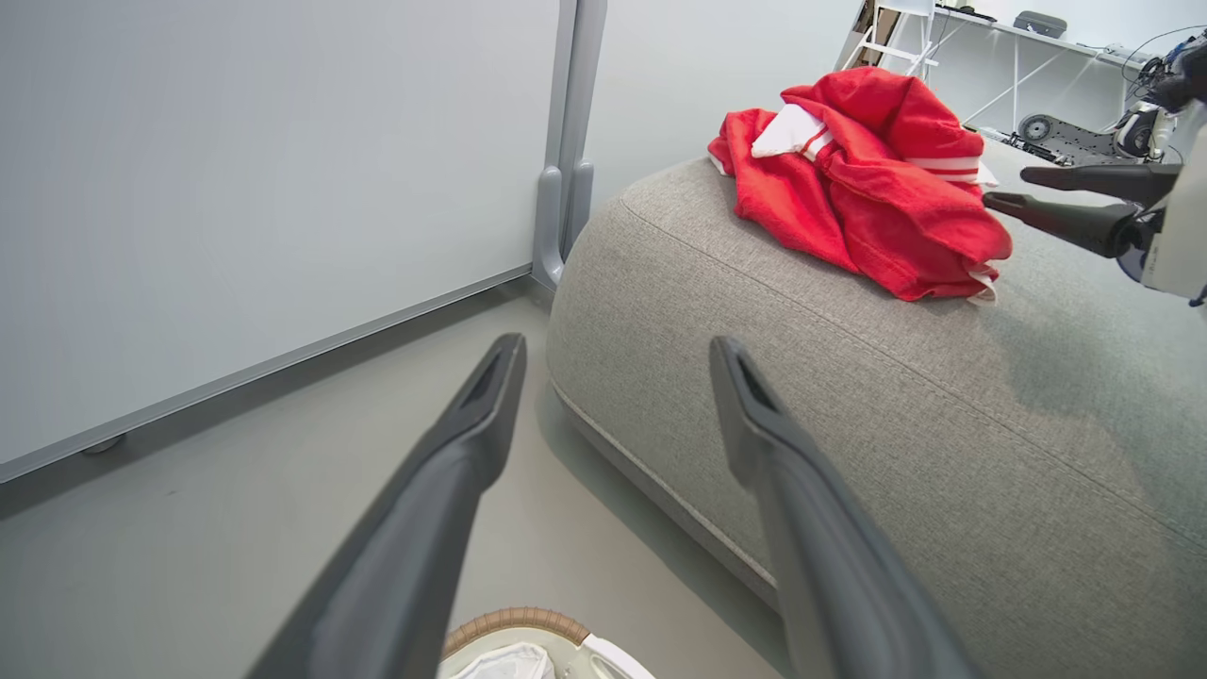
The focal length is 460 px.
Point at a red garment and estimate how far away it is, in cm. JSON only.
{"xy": [852, 206], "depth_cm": 31.7}
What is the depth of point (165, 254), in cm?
37.8
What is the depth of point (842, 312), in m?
0.31
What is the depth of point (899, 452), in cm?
27.8
